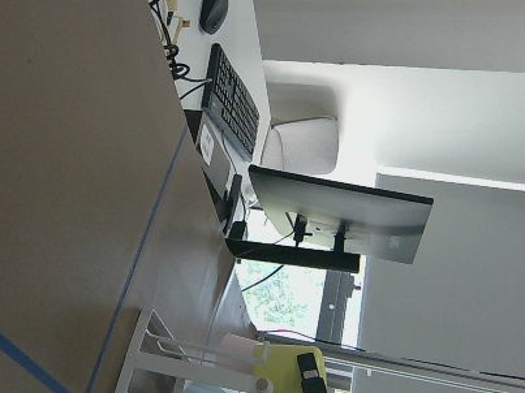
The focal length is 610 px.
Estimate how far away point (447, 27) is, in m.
2.315
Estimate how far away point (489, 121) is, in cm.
239.7
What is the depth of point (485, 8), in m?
2.308
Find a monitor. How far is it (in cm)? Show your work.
Position in the image: (341, 217)
Edges: (259, 202), (423, 232)
Apparent size = √((423 - 259)² + (232 - 202)²) = 167 px
Physical size ≈ 31.4 cm
Distance = focal length · physical size / apparent size = 610 · 31.4 / 167 = 114.7 cm
